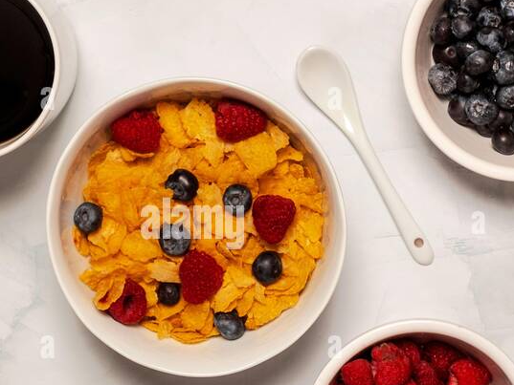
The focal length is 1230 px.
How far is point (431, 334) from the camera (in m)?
0.595
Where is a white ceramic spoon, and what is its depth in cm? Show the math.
Location: (346, 117)
Opposite edges: (305, 50), (428, 263)
Span in pixels = √((428 − 305)² + (263 − 50)²) = 246 px
Physical span ≈ 12.4 cm
Distance from the camera = focal length × physical span / span in pixels = 1230 × 12.4 / 246 = 62.0 cm
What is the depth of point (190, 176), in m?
0.579
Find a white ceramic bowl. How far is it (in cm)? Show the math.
Location: (141, 336)
Opposite edges: (80, 128), (287, 346)
Span in pixels = √((287 − 80)² + (346 − 128)²) = 301 px
Physical span ≈ 14.3 cm
Distance from the camera = focal length × physical span / span in pixels = 1230 × 14.3 / 301 = 58.4 cm
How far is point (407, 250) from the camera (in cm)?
62.6
